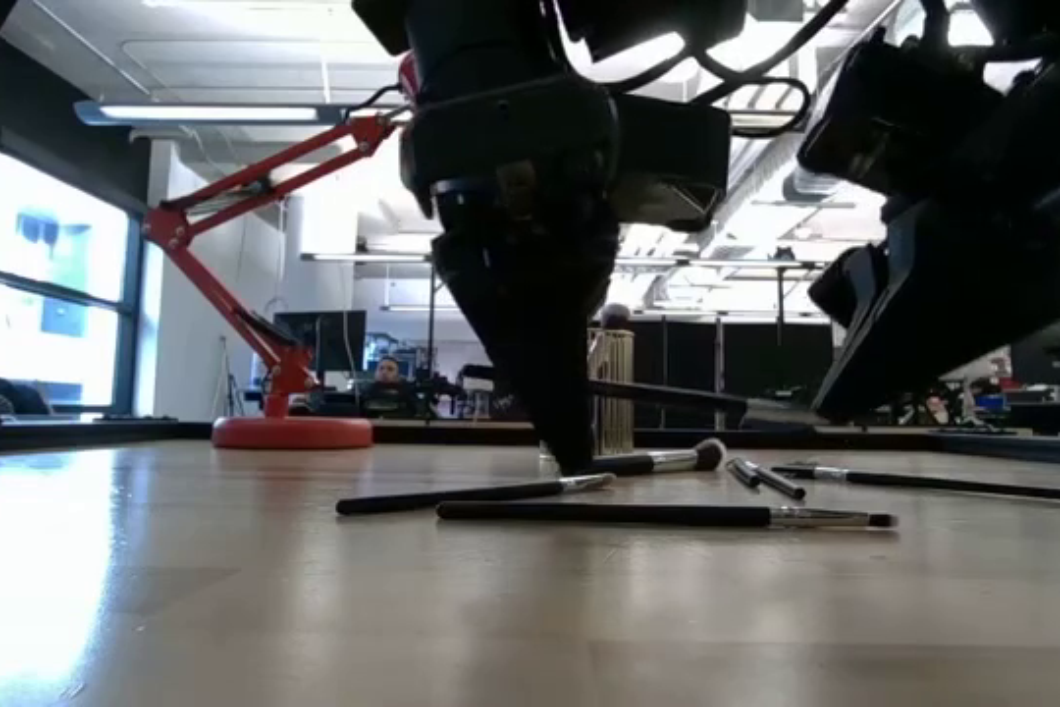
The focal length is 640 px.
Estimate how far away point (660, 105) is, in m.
0.234
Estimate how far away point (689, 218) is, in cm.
27.1
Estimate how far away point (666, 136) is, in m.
0.232
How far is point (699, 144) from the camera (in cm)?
23.1
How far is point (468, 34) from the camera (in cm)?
23.8
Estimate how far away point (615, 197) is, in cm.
25.9
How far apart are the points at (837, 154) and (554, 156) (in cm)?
16.2
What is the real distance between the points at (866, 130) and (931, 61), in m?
0.034
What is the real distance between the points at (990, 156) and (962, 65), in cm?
3.2
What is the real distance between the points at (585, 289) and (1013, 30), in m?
0.194
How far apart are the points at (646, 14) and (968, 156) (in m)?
0.127
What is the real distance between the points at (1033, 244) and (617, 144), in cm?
14.8
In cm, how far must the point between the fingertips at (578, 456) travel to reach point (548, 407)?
2.3
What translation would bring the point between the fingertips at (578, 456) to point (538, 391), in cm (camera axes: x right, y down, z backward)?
-1.4, -2.4, 0.7
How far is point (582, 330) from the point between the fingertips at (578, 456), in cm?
4.7
